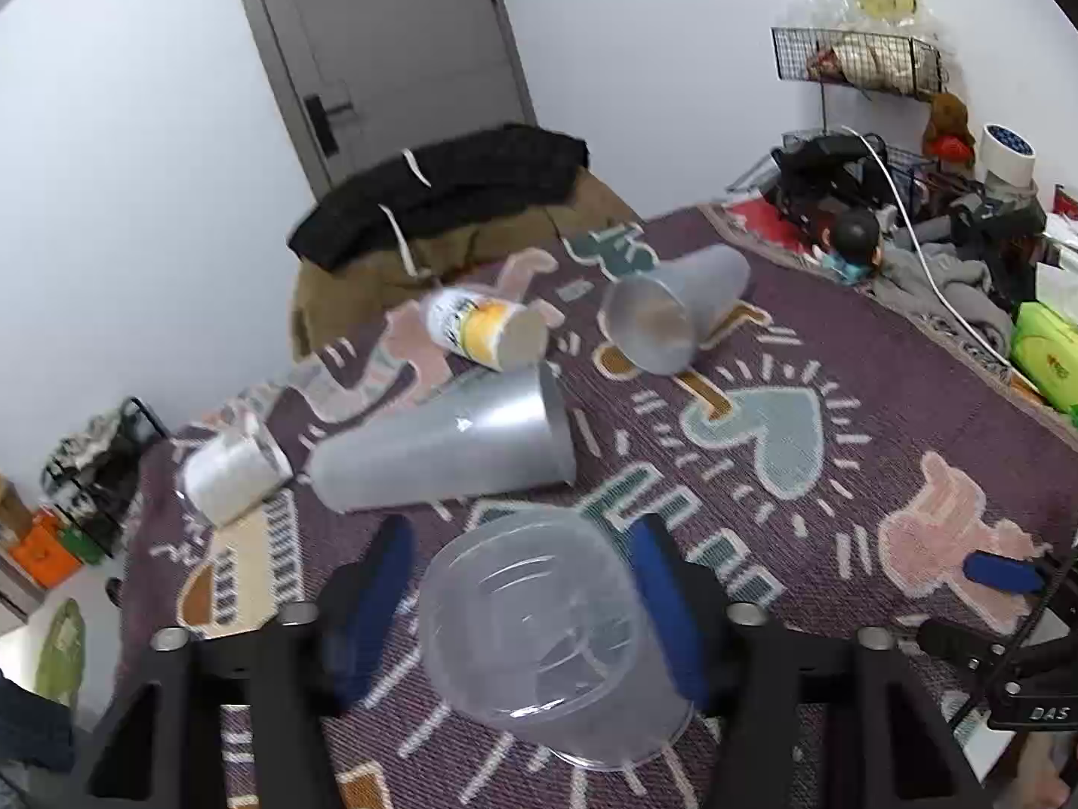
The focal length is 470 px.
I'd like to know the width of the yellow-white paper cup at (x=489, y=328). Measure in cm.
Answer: 6.6 cm
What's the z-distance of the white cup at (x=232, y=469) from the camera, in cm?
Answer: 34.6 cm
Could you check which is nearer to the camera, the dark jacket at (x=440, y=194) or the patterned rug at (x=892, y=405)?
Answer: the patterned rug
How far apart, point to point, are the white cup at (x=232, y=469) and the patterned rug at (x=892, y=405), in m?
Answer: 0.550 m
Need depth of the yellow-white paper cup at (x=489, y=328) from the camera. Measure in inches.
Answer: 15.4 in
